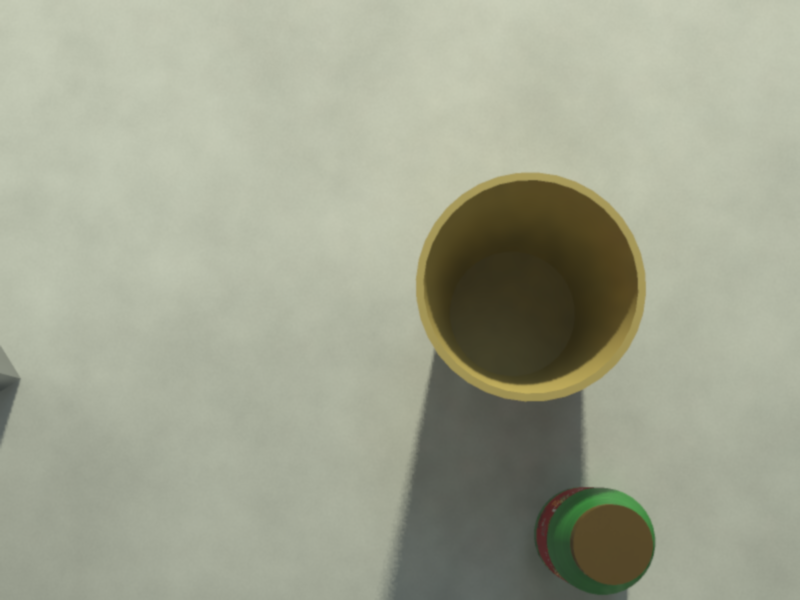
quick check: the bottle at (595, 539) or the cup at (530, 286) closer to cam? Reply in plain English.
In the comparison between the bottle at (595, 539) and the cup at (530, 286), the closer to the camera is the bottle.
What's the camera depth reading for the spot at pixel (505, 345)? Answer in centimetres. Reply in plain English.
Relative to the camera, the spot at pixel (505, 345) sits at a depth of 76.9cm.
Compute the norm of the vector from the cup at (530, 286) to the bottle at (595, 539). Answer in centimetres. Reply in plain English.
The Euclidean distance from the cup at (530, 286) to the bottle at (595, 539) measures 15.5cm.
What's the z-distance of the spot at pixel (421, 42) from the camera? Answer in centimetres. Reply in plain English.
The distance from the camera to the spot at pixel (421, 42) is 78.8cm.
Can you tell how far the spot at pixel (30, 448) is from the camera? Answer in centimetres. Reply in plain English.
The depth of the spot at pixel (30, 448) is 76.9cm.
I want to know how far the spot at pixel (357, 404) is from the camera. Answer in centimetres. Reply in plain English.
From the viewpoint of this photo, the spot at pixel (357, 404) is 77.1cm away.
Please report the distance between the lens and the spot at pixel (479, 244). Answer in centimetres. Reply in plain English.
The spot at pixel (479, 244) lies at roughly 74.4cm from the camera.
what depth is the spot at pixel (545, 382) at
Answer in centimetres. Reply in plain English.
The depth of the spot at pixel (545, 382) is 70.3cm.
